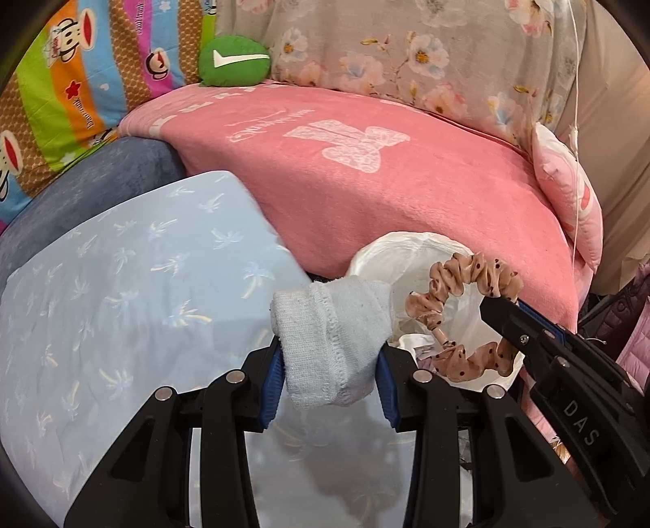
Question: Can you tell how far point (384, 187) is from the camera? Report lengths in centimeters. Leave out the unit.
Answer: 37.1

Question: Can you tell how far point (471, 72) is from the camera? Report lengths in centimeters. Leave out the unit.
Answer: 55.7

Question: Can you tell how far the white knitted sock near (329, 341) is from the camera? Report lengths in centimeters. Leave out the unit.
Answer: 9.4

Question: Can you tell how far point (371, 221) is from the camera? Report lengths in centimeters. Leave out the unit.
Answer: 39.4

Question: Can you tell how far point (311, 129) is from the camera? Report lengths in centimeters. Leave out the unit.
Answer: 49.1

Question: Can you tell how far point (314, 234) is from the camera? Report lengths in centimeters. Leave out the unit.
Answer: 46.5

